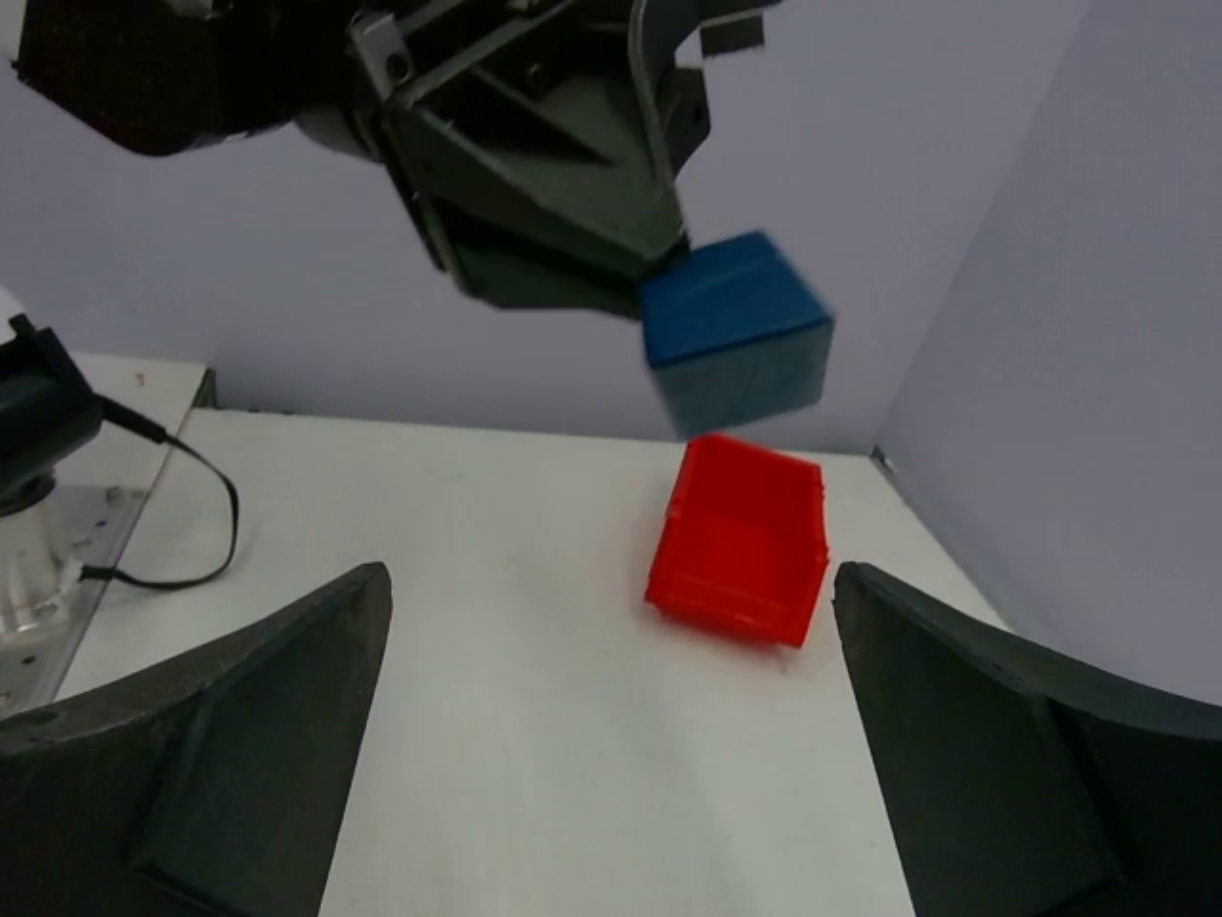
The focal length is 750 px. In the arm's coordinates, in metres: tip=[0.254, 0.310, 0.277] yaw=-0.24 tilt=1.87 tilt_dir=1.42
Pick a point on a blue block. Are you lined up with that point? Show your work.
Blue block: pixel (736, 344)
Where the gripper would land if it went straight down: (619, 560)
Error right in the picture: about 0.008 m
Error up in the picture: about 0.001 m
Picture right, in the arm's axes = (cos(yaw), sin(yaw)) = (cos(-0.24), sin(-0.24)) = (0.971, -0.238)
Picture up, in the arm's axes = (-sin(yaw), cos(yaw)) = (0.238, 0.971)
Move = error right * picture right + error up * picture up = 0.008 * (0.971, -0.238) + 0.001 * (0.238, 0.971) = (0.008, -0.001) m
Target = tip + move = (0.254, 0.310) + (0.008, -0.001) = (0.262, 0.309) m
Distance to move = sqrt(0.008^2 + (-0.001)^2) = 0.008 m
Lined up (within 0.02 m)? 0.008 < 0.02, so yes
